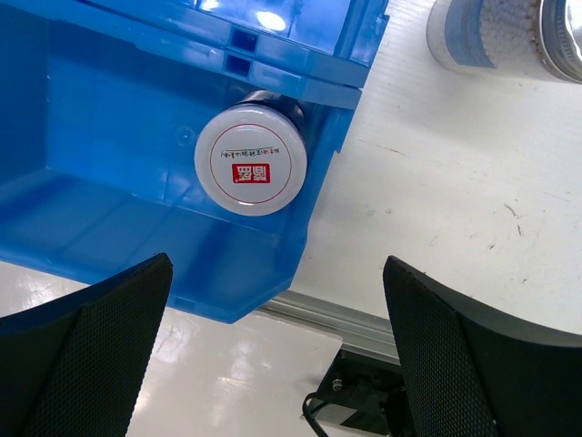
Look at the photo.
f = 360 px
* **jaw tips to the silver lid at 566,36 forward along the gripper's pointing direction:** 4 centimeters.
* **the bin at 110,182 distance from viewpoint:** 30 centimeters.
* **left or right from the jaws to the silver lid at 566,36:** Right.
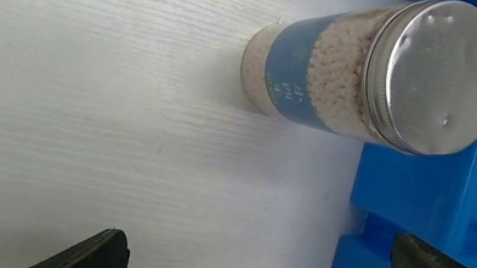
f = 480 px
* **jaw tips to the cylinder at 368,75 forward along the gripper's pointing direction:** 6 centimeters.
* **left or right from the jaws to the cylinder at 368,75:** Right.
